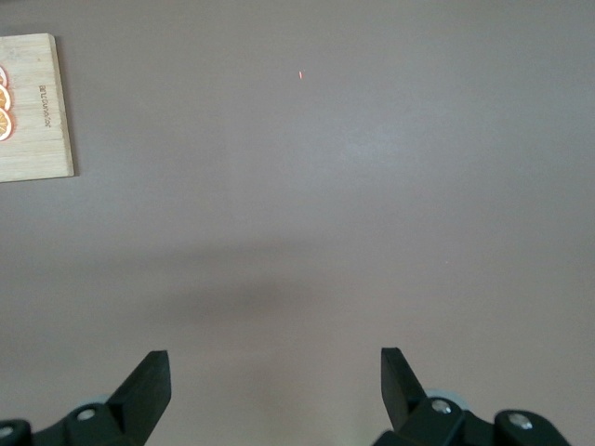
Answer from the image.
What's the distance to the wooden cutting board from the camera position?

24.3 inches.

